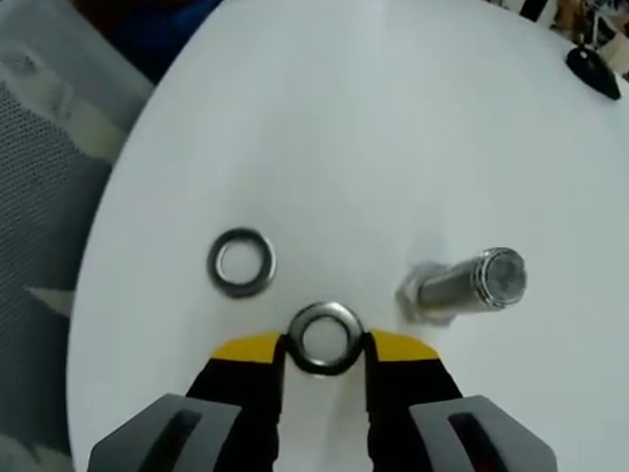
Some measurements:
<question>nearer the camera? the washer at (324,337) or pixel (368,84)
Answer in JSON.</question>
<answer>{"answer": "washer at (324,337)"}</answer>
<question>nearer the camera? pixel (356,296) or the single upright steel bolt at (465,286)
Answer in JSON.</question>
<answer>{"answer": "single upright steel bolt at (465,286)"}</answer>
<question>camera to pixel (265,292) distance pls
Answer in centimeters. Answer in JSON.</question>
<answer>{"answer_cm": 13.4}</answer>
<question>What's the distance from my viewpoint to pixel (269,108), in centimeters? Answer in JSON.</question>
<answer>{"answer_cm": 16.7}</answer>
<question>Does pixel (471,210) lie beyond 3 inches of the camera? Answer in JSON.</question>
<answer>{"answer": true}</answer>
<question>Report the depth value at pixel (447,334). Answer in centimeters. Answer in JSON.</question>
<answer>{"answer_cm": 12.3}</answer>
